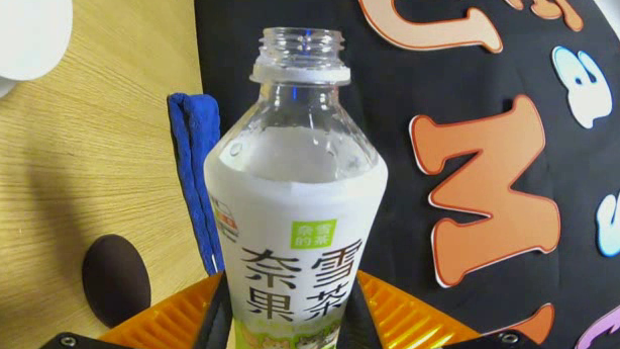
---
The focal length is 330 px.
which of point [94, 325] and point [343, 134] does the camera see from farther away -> point [94, 325]
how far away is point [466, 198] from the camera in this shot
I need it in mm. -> approx. 485 mm
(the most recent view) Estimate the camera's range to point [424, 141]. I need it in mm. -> approx. 497 mm
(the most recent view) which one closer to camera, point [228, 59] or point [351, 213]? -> point [351, 213]
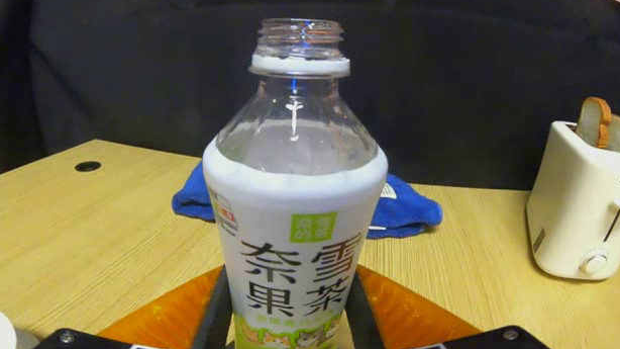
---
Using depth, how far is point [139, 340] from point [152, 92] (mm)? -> approx. 527 mm
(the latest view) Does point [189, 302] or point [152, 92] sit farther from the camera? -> point [152, 92]
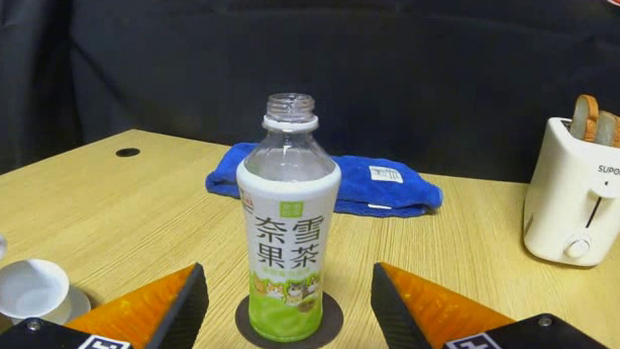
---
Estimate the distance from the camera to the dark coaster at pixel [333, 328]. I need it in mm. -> approx. 228 mm
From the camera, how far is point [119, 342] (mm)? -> approx. 72 mm
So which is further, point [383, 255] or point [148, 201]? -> point [148, 201]
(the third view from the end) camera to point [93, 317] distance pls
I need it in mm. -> approx. 192 mm
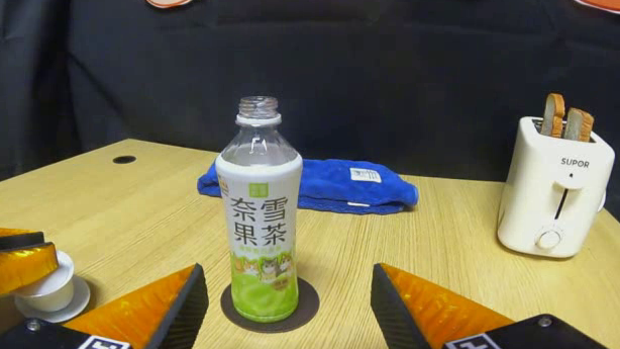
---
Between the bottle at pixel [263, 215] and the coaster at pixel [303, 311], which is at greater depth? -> the coaster
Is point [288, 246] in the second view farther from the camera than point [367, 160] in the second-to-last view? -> no
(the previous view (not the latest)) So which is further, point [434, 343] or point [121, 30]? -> point [121, 30]
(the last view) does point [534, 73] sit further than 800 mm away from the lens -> no
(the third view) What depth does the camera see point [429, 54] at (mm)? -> approx. 386 mm
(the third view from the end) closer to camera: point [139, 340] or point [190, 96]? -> point [139, 340]
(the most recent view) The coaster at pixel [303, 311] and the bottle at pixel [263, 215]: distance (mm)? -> approx. 126 mm
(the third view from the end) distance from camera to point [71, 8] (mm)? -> approx. 470 mm
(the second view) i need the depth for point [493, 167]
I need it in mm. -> approx. 399 mm
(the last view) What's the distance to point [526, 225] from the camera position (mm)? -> approx. 288 mm
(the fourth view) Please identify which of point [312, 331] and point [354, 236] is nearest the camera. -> point [312, 331]
